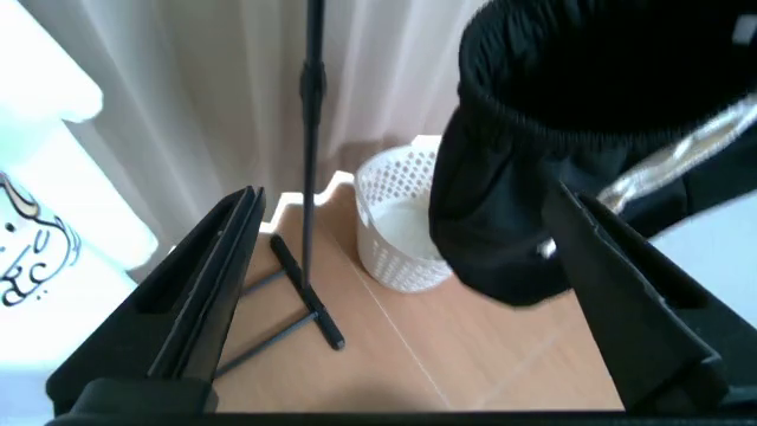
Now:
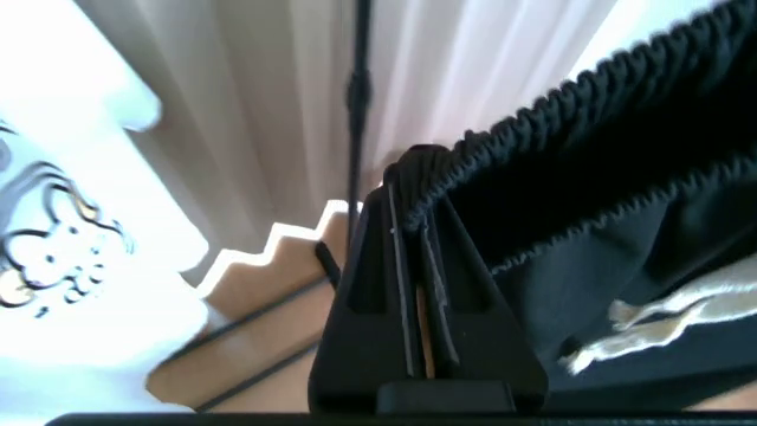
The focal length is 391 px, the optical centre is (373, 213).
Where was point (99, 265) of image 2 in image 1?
[42, 264]
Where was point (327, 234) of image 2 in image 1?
[282, 227]
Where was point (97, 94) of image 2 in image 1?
[31, 81]
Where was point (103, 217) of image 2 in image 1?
[43, 213]
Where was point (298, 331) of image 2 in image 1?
[255, 326]
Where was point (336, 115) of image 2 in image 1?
[289, 106]
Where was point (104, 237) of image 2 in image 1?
[46, 234]
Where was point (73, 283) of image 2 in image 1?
[13, 284]
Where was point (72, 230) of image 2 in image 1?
[9, 227]
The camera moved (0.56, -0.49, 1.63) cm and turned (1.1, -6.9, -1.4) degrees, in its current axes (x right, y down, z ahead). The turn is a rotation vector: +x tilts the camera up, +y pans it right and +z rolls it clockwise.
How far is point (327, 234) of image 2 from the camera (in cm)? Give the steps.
Match in image 1: (282, 227)
Lens distortion: small
With the camera's turn undone = (282, 227) rotated by (-1.1, 6.9, 1.4) degrees = (330, 233)
Shift in x = 330 - 327 = 3 px, too small to triangulate
Estimated depth ≈ 130.8 cm
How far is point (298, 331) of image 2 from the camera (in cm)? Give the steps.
Match in image 1: (255, 326)
Lens distortion: small
With the camera's turn undone = (255, 326) rotated by (-1.1, 6.9, 1.4) degrees = (302, 329)
Shift in x = 302 - 298 = 4 px, too small to triangulate
Estimated depth ≈ 112.7 cm
